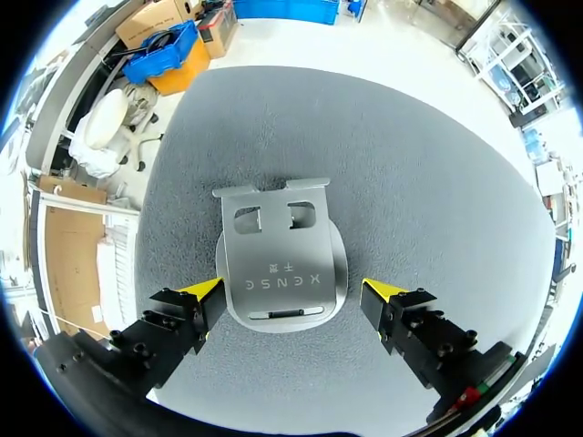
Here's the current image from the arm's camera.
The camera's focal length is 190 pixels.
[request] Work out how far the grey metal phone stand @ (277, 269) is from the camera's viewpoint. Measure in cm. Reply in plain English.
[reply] The grey metal phone stand @ (277, 269) appears at a camera distance of 9.9 centimetres.
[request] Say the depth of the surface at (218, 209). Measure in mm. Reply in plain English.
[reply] In camera coordinates, the surface at (218, 209) has a depth of 119 millimetres.
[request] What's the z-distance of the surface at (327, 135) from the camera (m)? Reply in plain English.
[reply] The distance from the camera to the surface at (327, 135) is 0.125 metres.
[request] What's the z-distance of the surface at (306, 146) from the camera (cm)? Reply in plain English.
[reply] Measured from the camera, the surface at (306, 146) is 12.4 centimetres away.
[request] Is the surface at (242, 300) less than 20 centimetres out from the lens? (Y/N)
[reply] Y.
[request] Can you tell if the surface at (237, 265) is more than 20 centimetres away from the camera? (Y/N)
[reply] N.
